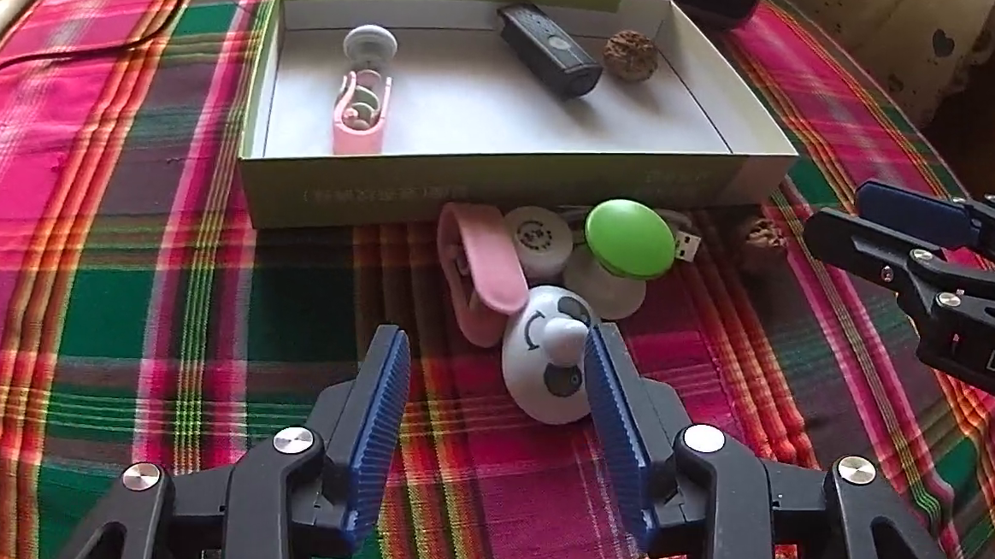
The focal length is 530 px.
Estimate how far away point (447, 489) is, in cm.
13.7
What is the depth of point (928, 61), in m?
0.677
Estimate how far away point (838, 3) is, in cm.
66.1
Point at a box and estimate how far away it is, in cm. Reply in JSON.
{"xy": [473, 130], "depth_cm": 23.9}
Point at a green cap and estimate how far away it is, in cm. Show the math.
Pixel: (630, 238)
Edge pixels: (596, 206), (664, 273)
Apparent size = √((664 − 596)² + (273 − 206)²) = 95 px
Real size ≈ 3.3 cm
Distance from the camera = focal length × real size / apparent size = 530 × 3.3 / 95 = 18.4 cm
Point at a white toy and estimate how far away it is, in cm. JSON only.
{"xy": [544, 338], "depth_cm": 15.1}
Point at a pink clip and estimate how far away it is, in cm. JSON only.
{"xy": [478, 257], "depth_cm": 16.5}
